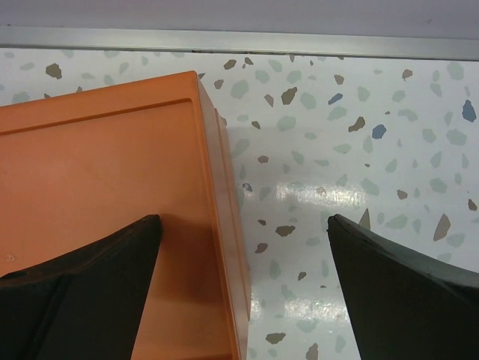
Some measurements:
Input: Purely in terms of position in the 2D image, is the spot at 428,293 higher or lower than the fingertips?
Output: lower
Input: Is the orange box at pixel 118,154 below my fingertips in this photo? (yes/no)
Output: no
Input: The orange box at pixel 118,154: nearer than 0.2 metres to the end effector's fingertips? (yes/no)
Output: yes
